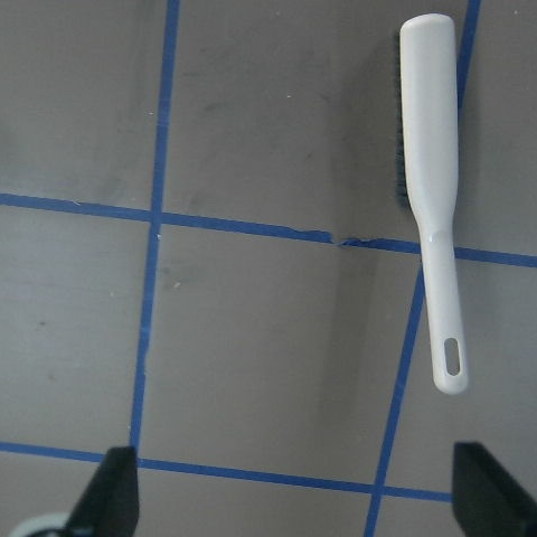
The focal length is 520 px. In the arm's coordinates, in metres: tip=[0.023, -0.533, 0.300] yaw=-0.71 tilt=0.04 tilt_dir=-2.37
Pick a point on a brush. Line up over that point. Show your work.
Brush: at (426, 38)
Going straight down, the gripper lands at: (271, 285)
Offset right in the image ~ 0.113 m
Offset up in the image ~ 0.186 m
Image right, in the arm's axes = (cos(yaw), sin(yaw)) = (cos(-0.71), sin(-0.71)) = (0.758, -0.652)
Image up, in the arm's axes = (-sin(yaw), cos(yaw)) = (0.652, 0.758)
Move = offset right * image right + offset up * image up = 0.113 * (0.758, -0.652) + 0.186 * (0.652, 0.758) = (0.207, 0.067) m
Target = tip + move = (0.023, -0.533) + (0.207, 0.067) = (0.230, -0.466) m
Distance to move = sqrt(0.207**2 + 0.067**2) = 0.218 m
Already lined up (within 0.02 m)? 0.218 >= 0.02, so no
